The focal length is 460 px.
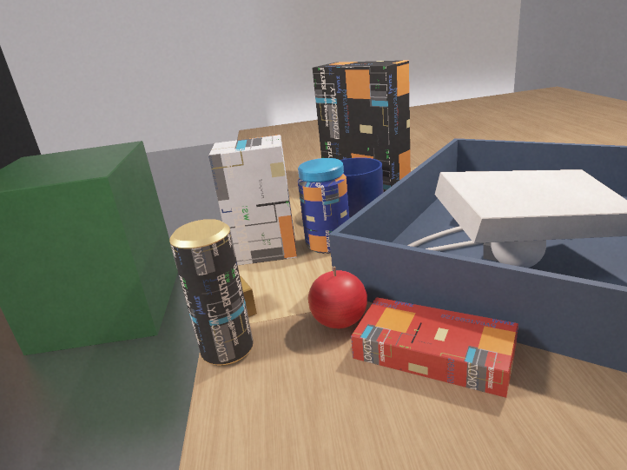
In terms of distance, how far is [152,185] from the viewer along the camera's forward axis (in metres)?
2.146

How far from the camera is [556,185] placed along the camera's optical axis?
501 mm

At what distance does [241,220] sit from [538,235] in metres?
0.341

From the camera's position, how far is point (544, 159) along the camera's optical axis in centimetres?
71.4

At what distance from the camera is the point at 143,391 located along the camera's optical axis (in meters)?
1.608

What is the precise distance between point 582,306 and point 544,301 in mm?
28

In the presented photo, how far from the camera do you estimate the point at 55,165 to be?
1.841 metres

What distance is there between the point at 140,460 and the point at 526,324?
1.311 meters

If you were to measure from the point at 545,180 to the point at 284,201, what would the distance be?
0.302m

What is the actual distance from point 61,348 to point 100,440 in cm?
60.7

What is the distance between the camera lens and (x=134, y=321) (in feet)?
6.092

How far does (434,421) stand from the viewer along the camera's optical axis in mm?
353

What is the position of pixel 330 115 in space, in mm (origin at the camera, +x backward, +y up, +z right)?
(-802, 209, 29)

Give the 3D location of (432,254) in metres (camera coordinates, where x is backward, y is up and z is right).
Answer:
(-0.435, -0.018, 0.113)

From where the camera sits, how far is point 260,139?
592mm

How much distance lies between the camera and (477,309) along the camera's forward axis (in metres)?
0.432

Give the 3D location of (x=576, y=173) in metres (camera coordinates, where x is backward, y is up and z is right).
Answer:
(-0.532, 0.071, 0.301)

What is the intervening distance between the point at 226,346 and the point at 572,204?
370mm

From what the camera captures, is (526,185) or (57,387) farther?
(57,387)
